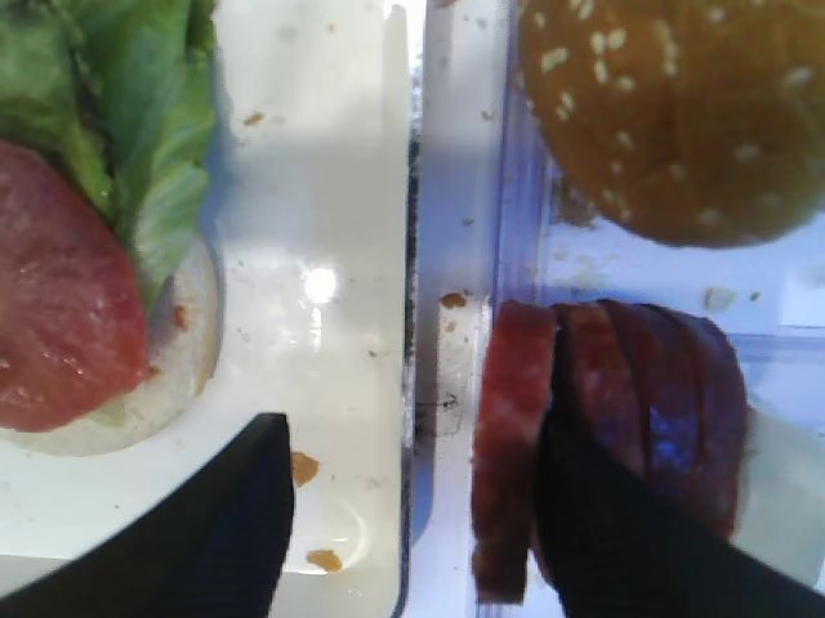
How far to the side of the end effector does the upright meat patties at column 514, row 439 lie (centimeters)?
right by 1.8

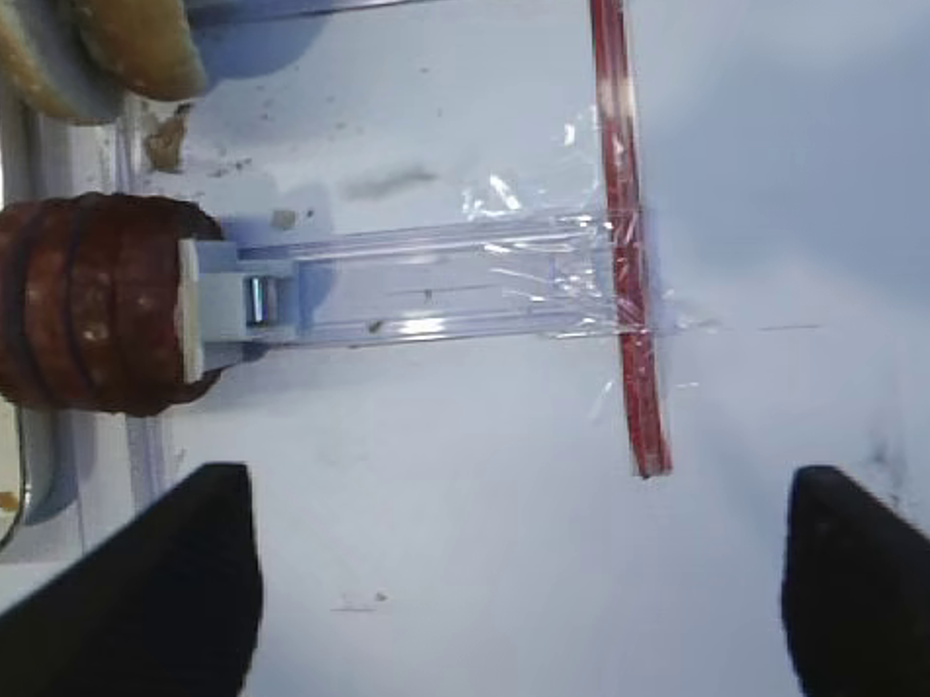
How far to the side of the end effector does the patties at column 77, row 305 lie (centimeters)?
left by 11.9

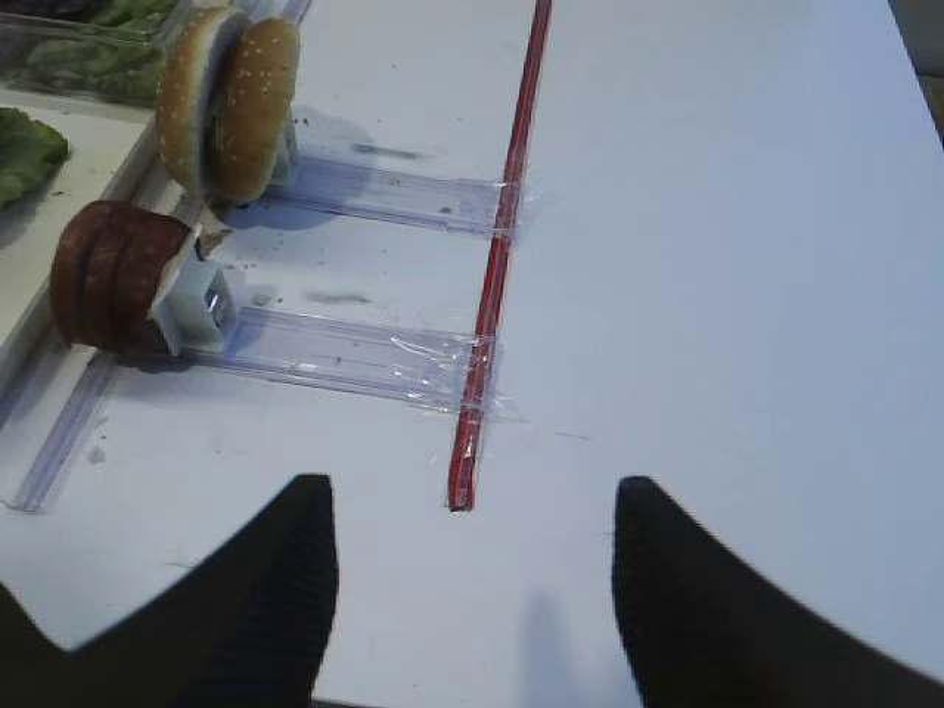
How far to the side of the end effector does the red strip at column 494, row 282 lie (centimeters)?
right by 1.2

